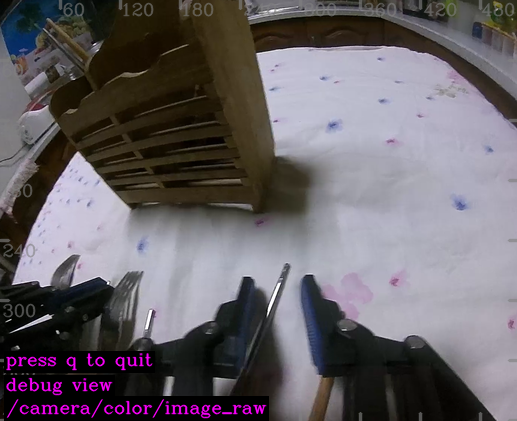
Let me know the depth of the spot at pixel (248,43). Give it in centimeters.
Estimated at 11.3 cm.
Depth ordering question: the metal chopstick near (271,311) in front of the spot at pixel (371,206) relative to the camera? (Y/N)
Y
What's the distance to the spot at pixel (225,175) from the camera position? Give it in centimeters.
13.6 cm, roughly.
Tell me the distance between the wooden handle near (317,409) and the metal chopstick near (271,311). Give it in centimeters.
About 5.9 cm.
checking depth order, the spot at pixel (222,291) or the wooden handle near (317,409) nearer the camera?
The wooden handle near (317,409), I think.
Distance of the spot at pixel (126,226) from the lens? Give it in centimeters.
It's about 18.5 cm away.
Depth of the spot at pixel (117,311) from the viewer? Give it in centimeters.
Estimated at 13.2 cm.
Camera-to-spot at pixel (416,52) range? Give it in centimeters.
Somewhere near 27.1 cm.
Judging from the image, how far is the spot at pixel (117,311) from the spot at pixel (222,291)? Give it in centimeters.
Roughly 8.6 cm.
